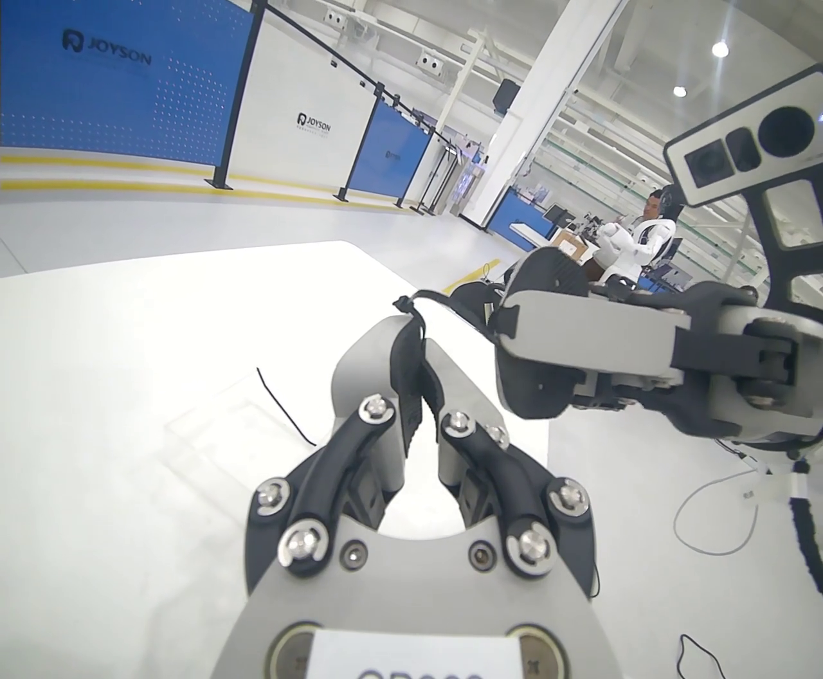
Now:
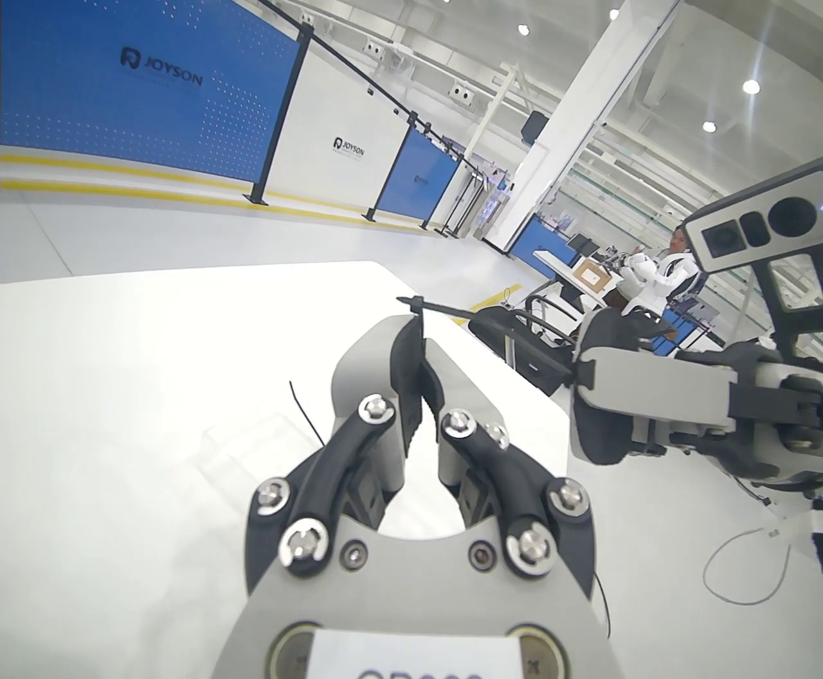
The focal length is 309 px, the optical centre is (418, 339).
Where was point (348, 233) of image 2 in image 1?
[319, 215]
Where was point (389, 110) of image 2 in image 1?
[355, 82]
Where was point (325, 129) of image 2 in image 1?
[286, 105]
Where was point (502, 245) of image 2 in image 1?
[479, 221]
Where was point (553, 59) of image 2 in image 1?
[522, 24]
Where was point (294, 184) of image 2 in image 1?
[258, 166]
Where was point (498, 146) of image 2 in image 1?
[470, 118]
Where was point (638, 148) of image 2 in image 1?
[610, 115]
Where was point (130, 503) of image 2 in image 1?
[95, 503]
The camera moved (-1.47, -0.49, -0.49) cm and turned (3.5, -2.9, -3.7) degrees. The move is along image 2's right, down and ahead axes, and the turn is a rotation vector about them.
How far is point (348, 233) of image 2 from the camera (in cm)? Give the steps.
Match in image 1: (319, 215)
Lens distortion: small
Corrected for the turn = (319, 215) rotated by (-3.5, 2.9, 3.7) degrees = (345, 233)
Parallax in x = 345 - 348 = -3 px, too small to triangulate
Estimated depth: about 290.7 cm
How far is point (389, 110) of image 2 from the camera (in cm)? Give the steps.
Match in image 1: (355, 82)
Lens distortion: too large to triangulate
Estimated depth: about 269.0 cm
